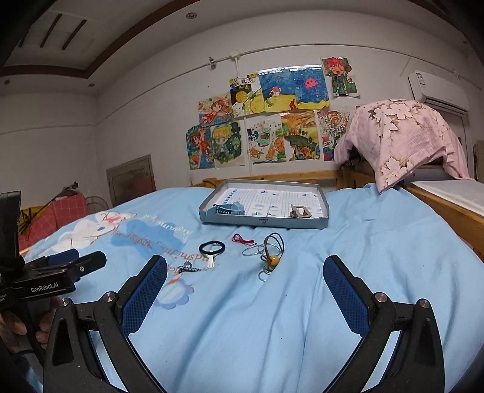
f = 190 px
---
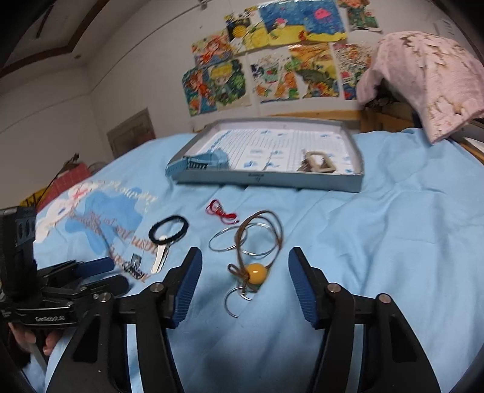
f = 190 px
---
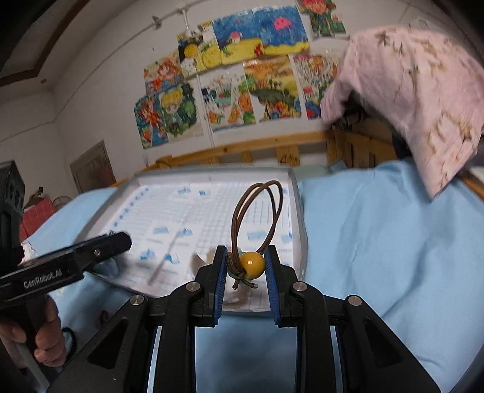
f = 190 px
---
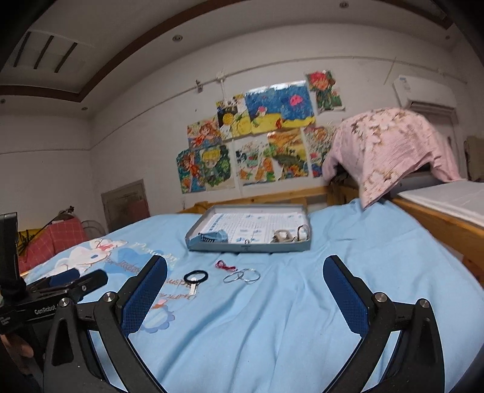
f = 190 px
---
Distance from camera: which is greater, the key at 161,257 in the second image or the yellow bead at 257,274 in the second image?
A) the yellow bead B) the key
B
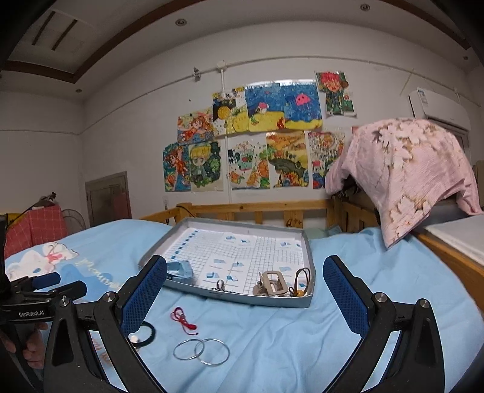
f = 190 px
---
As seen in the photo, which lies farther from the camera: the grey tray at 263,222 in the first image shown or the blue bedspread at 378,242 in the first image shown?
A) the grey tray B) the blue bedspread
A
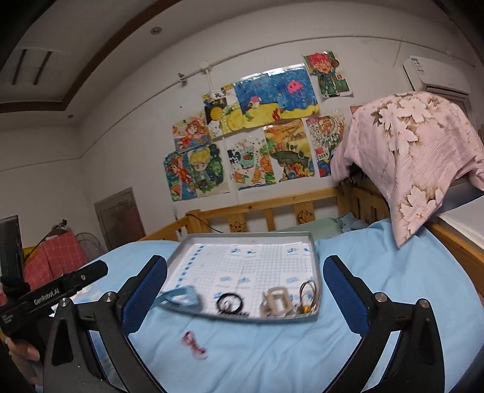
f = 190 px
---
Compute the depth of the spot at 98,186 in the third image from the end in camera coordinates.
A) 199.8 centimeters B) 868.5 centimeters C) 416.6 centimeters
A
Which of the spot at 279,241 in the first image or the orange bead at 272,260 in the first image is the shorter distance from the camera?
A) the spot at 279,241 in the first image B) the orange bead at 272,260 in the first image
B
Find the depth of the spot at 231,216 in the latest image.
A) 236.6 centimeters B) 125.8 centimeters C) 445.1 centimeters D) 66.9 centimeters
B
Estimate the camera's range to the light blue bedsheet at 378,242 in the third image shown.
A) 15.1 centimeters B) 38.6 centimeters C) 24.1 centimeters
A
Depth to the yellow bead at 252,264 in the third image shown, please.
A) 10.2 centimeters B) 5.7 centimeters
A
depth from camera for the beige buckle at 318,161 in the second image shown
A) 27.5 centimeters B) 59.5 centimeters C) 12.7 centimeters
A
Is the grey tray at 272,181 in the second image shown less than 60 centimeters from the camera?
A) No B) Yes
B
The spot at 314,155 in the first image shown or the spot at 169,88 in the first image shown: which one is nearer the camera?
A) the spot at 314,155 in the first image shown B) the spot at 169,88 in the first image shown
A
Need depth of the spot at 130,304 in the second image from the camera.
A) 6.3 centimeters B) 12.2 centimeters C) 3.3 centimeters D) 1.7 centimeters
A
